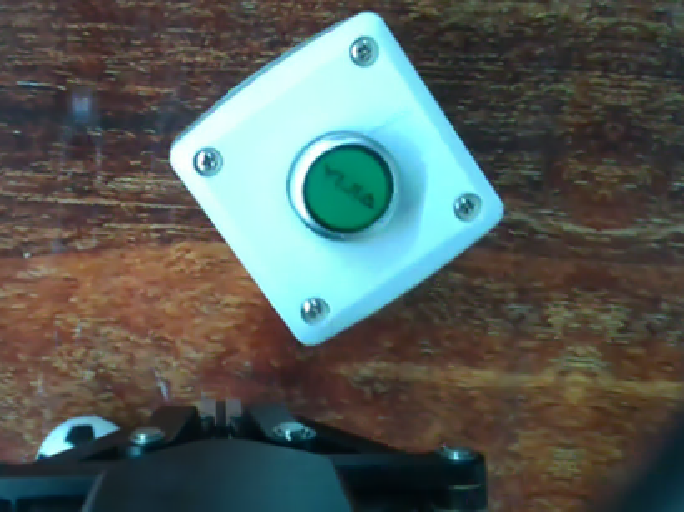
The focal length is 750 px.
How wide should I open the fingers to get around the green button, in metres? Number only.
0.022

